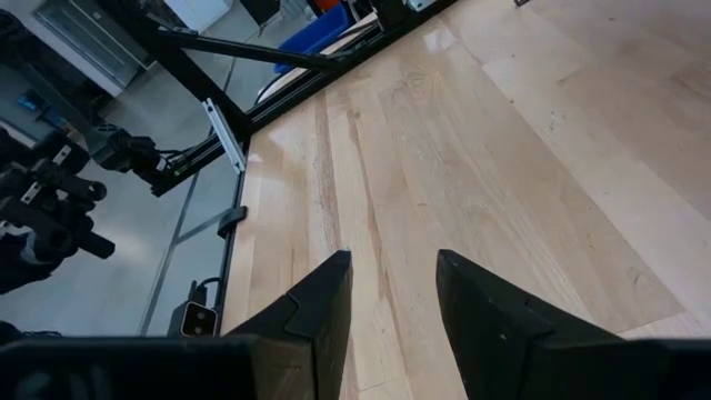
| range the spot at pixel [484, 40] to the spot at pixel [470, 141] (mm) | 191 |
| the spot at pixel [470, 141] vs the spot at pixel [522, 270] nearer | spot at pixel [522, 270] |
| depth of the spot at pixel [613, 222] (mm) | 270 |
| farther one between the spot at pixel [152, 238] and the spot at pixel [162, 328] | spot at pixel [152, 238] |
